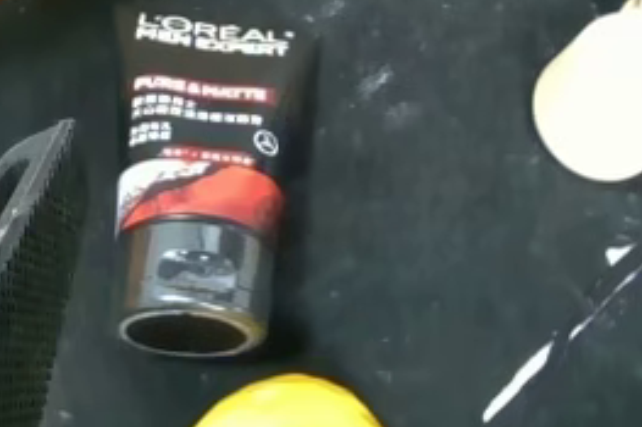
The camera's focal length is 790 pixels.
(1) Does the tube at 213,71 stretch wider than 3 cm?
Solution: yes
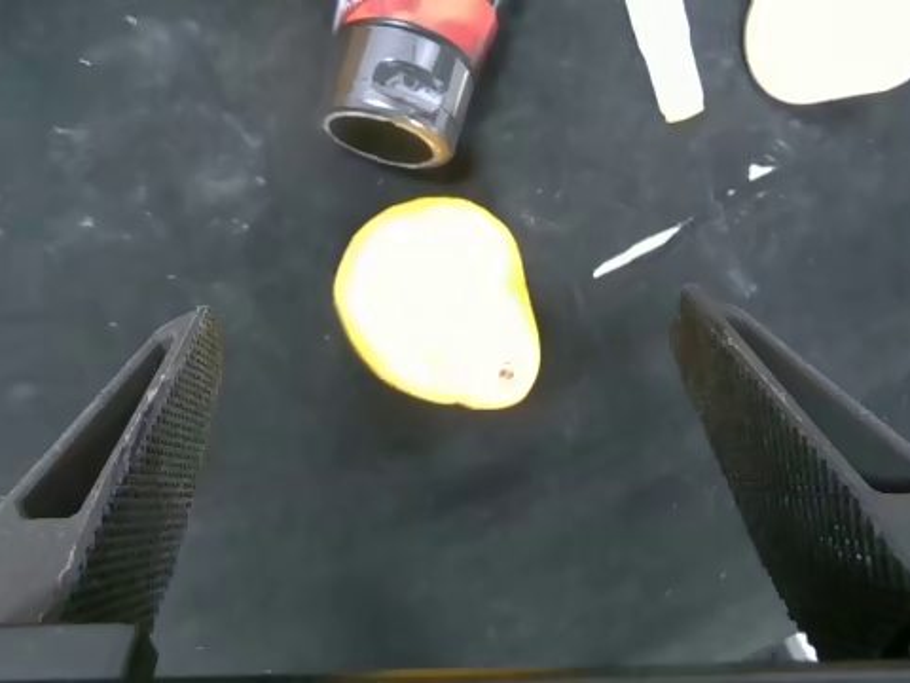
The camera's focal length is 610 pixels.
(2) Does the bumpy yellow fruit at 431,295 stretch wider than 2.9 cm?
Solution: yes
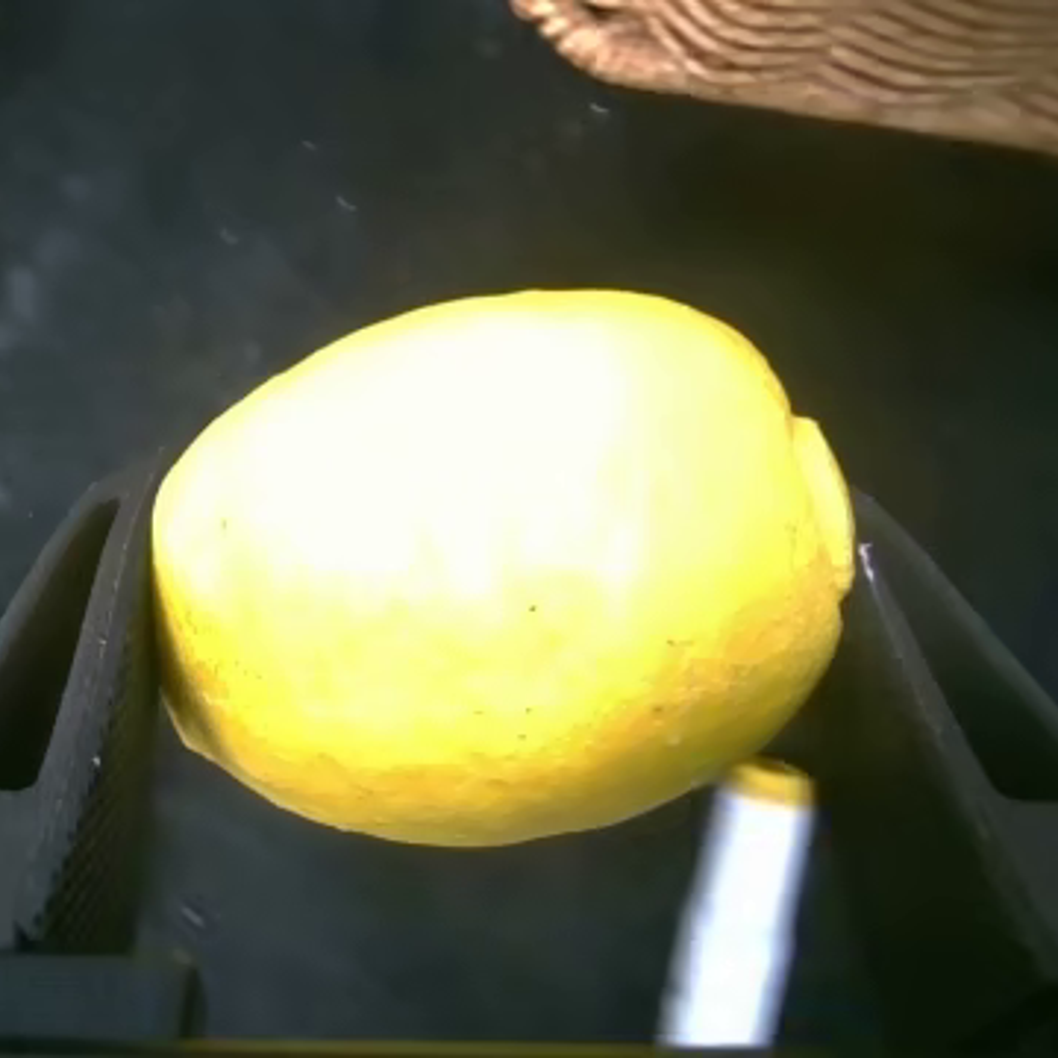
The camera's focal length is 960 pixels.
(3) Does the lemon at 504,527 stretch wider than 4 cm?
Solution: yes
